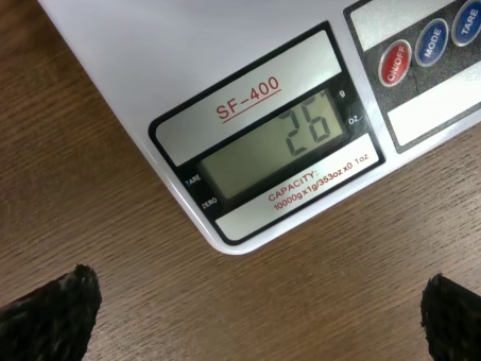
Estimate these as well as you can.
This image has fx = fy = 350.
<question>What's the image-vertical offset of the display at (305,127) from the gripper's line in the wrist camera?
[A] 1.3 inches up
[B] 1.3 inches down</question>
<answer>[A] 1.3 inches up</answer>
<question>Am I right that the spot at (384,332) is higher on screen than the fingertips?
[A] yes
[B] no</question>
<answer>[B] no</answer>
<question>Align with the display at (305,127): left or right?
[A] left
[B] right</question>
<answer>[B] right</answer>
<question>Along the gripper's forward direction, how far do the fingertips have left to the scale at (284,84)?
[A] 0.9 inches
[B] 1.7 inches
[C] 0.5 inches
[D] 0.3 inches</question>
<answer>[B] 1.7 inches</answer>
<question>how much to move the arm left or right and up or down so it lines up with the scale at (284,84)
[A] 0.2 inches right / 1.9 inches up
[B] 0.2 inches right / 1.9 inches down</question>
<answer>[A] 0.2 inches right / 1.9 inches up</answer>
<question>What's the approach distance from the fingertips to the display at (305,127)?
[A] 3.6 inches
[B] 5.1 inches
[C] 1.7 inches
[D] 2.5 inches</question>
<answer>[C] 1.7 inches</answer>
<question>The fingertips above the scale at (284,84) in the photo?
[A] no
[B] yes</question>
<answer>[A] no</answer>
